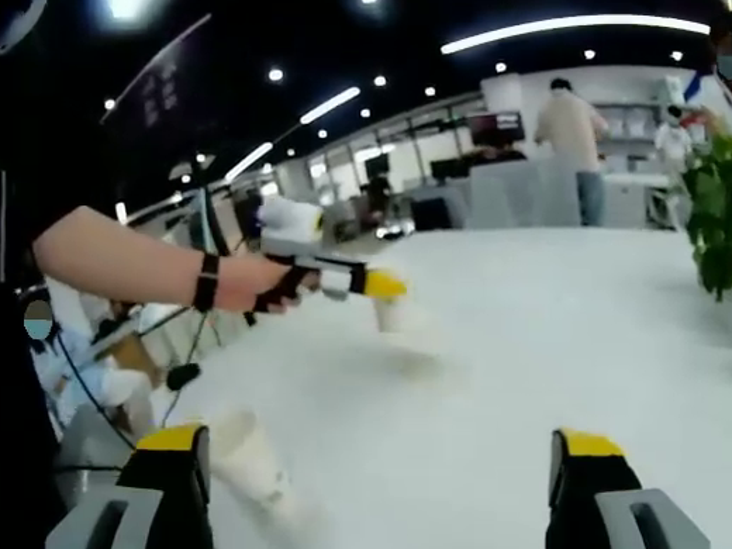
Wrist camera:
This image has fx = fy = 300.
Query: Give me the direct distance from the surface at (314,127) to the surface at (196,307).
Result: approx. 5.51 meters
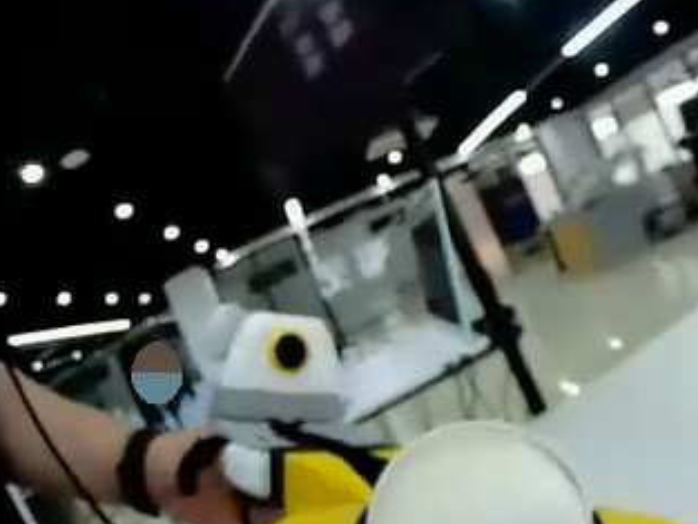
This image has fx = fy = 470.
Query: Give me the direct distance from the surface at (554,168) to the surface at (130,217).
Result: approx. 4.60 meters
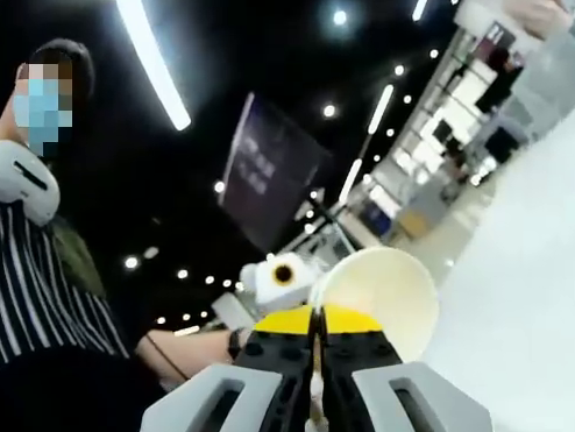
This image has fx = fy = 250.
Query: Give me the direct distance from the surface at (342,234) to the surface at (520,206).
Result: approx. 0.58 meters
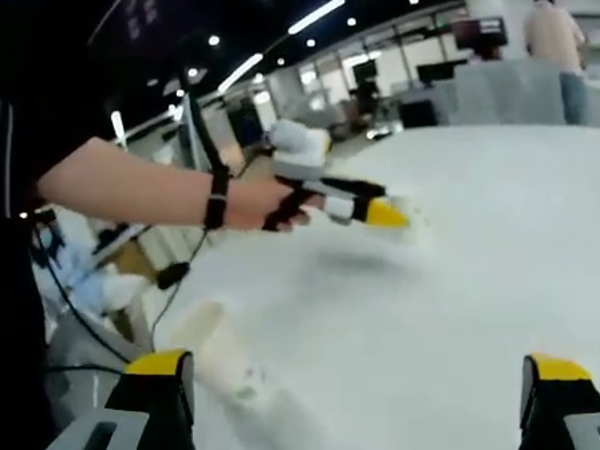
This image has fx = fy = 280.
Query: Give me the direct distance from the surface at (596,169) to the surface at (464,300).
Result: approx. 0.48 meters
